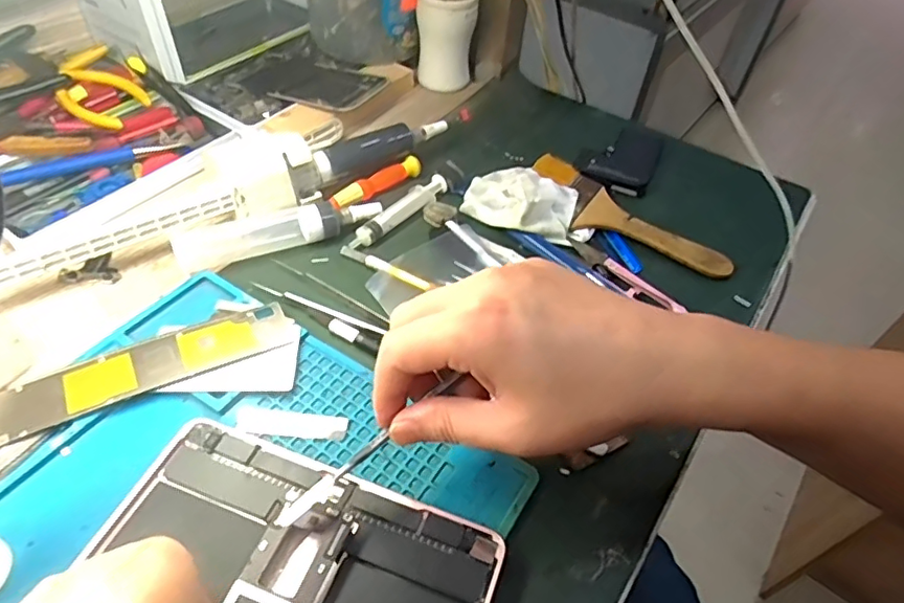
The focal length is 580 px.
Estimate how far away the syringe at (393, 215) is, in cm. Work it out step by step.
Edges: (350, 246), (445, 179)
Real size ≈ 8.6 cm
Size in the image = √((445 - 350)² + (246 - 179)²) = 116 px
Distance from the camera = focal length × real size / size in the image = 580 × 8.6 / 116 = 43.0 cm
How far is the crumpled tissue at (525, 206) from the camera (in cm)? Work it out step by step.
Edges: (467, 187), (574, 215)
Real size ≈ 8.2 cm
Size in the image = √((574 - 467)² + (215 - 187)²) = 111 px
Distance from the camera = focal length × real size / size in the image = 580 × 8.2 / 111 = 42.8 cm
